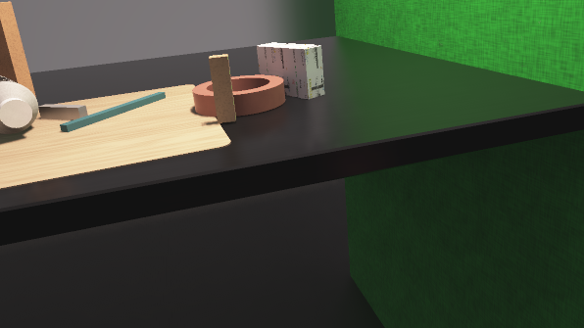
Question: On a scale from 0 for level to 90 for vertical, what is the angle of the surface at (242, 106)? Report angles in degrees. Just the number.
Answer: 90

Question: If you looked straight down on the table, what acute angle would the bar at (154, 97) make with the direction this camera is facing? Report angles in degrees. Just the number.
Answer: 31

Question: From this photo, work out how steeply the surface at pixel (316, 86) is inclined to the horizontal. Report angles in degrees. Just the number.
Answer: 90

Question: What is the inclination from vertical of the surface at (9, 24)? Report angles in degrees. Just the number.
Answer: 0

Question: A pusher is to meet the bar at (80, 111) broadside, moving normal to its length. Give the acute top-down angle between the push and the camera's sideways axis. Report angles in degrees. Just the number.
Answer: 65

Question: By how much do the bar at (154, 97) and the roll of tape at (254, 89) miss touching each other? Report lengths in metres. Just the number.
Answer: 0.076

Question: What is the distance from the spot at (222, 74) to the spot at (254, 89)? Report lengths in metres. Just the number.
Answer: 0.055

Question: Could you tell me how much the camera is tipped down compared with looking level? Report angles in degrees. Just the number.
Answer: 22

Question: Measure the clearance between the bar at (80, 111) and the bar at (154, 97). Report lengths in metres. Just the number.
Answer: 0.018

